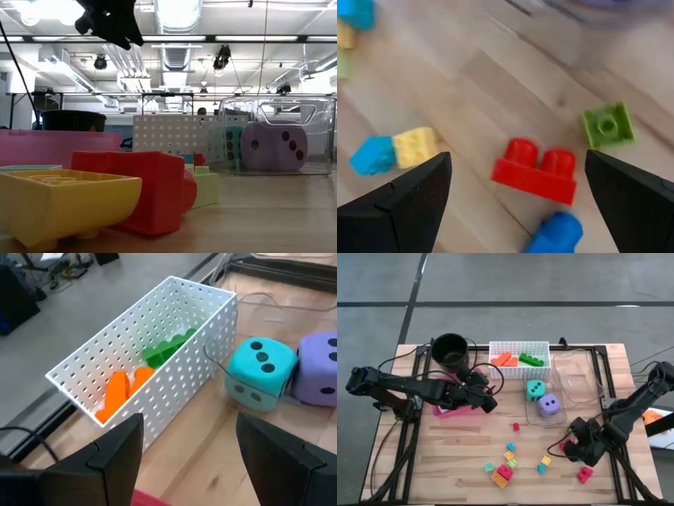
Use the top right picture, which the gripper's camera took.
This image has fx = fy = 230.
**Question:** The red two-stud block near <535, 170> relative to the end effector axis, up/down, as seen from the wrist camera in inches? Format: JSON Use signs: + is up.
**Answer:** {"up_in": -1.4}

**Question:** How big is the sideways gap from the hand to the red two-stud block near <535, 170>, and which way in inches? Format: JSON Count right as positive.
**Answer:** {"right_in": 0.5}

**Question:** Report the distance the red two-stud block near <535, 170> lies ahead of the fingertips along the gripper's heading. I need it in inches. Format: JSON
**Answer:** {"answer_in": 2.1}

